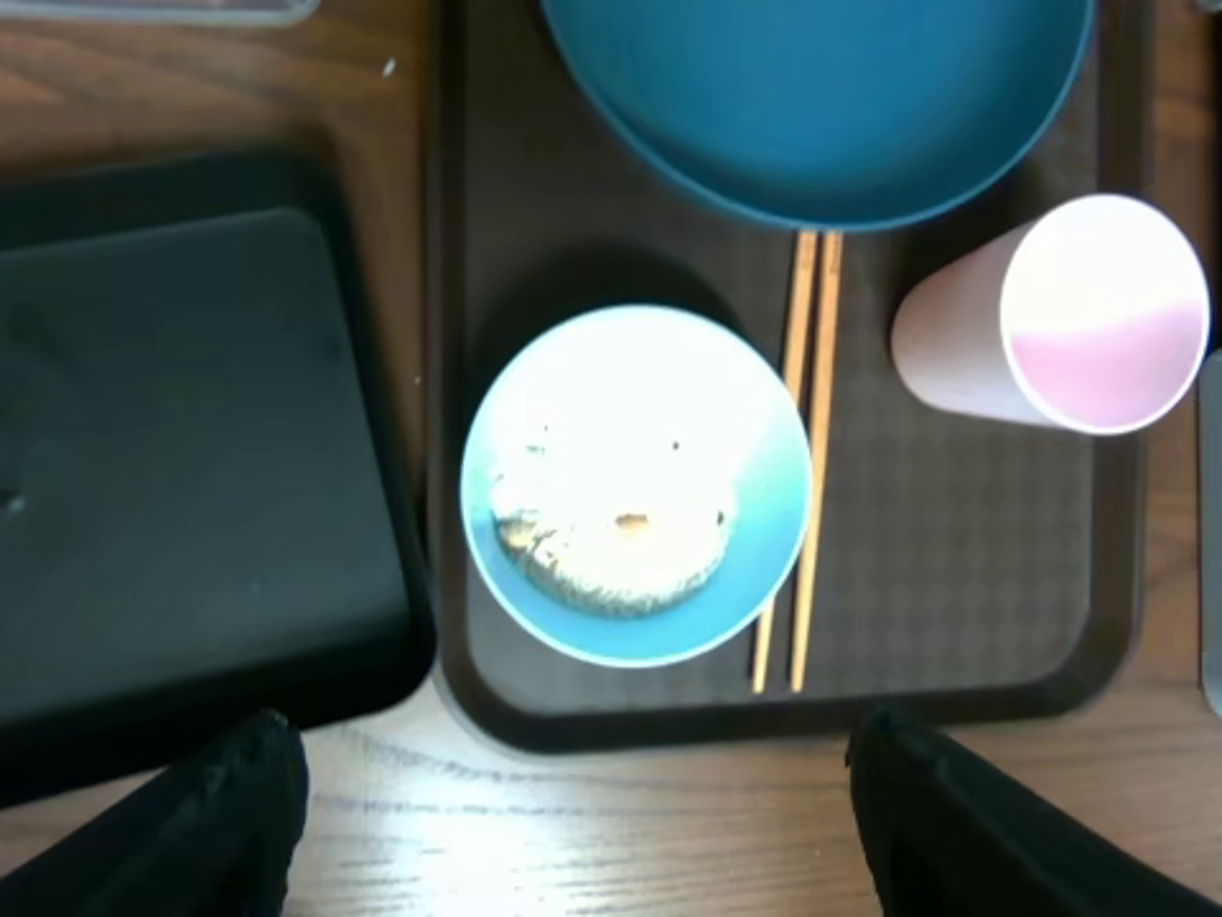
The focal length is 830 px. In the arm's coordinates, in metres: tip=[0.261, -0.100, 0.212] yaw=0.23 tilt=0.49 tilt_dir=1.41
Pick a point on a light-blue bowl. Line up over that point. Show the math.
Light-blue bowl: at (635, 368)
Where the gripper would land: (451, 546)
Error right in the image ≈ 0.063 m
Error up in the image ≈ 0.066 m
Image right, in the arm's axes = (cos(yaw), sin(yaw)) = (cos(0.23), sin(0.23)) = (0.974, 0.228)
Image up, in the arm's axes = (-sin(yaw), cos(yaw)) = (-0.228, 0.974)
Move = error right × image right + error up × image up = 0.063 × (0.974, 0.228) + 0.066 × (-0.228, 0.974) = (0.046, 0.079) m
Goal = tip + move = (0.261, -0.100) + (0.046, 0.079) = (0.307, -0.021) m
Length of the move = √(0.046² + 0.079²) = 0.091 m
Already lined up (within 0.02 m)? 0.091 ≥ 0.02, so no
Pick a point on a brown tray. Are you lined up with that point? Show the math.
Brown tray: at (976, 584)
Where the gripper would land: (451, 546)
Error right in the image ≈ 0.223 m
Error up in the image ≈ -0.018 m
Image right, in the arm's axes = (cos(yaw), sin(yaw)) = (cos(0.23), sin(0.23)) = (0.974, 0.228)
Image up, in the arm's axes = (-sin(yaw), cos(yaw)) = (-0.228, 0.974)
Move = error right × image right + error up × image up = 0.223 × (0.974, 0.228) + (-0.018) × (-0.228, 0.974) = (0.221, 0.033) m
Goal = tip + move = (0.261, -0.100) + (0.221, 0.033) = (0.482, -0.067) m
Length of the move = √(0.221² + 0.033²) = 0.223 m
Lined up (within 0.02 m)? 0.223 ≥ 0.02, so no
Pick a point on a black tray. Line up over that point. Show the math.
Black tray: at (87, 559)
Where the gripper would land: (451, 546)
Error right in the image ≈ -0.128 m
Error up in the image ≈ -0.004 m
Image right, in the arm's axes = (cos(yaw), sin(yaw)) = (cos(0.23), sin(0.23)) = (0.974, 0.228)
Image up, in the arm's axes = (-sin(yaw), cos(yaw)) = (-0.228, 0.974)
Move = error right × image right + error up × image up = -0.128 × (0.974, 0.228) + (-0.004) × (-0.228, 0.974) = (-0.124, -0.033) m
Goal = tip + move = (0.261, -0.100) + (-0.124, -0.033) = (0.137, -0.133) m
Length of the move = √((-0.124)² + (-0.033)²) = 0.128 m
Already lined up (within 0.02 m)? 0.128 ≥ 0.02, so no
